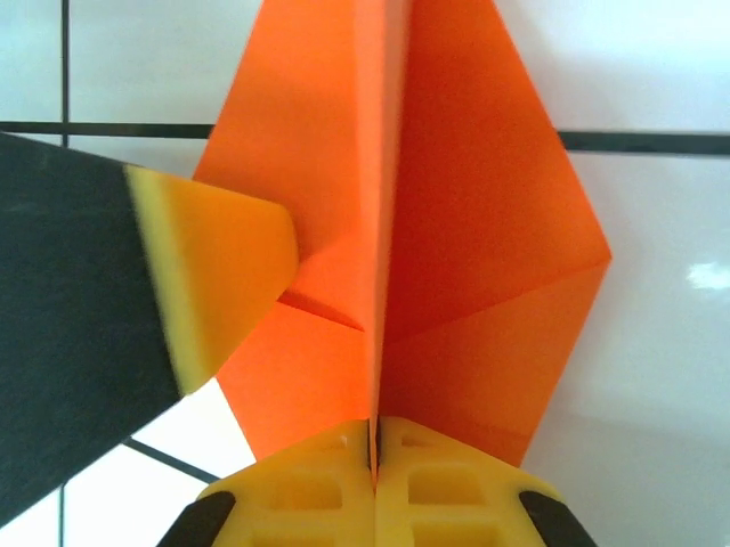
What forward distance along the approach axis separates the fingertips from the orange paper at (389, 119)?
0.035 meters

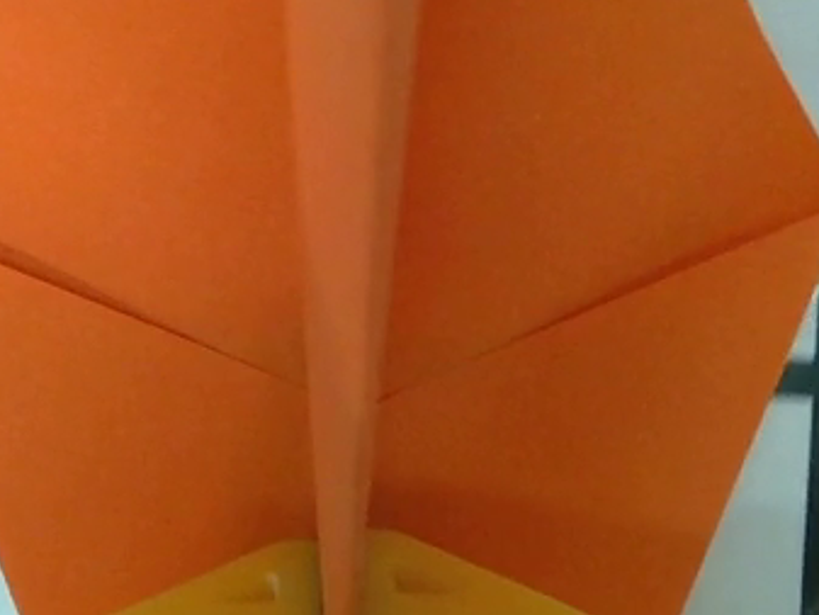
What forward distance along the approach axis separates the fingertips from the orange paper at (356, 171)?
0.019 meters

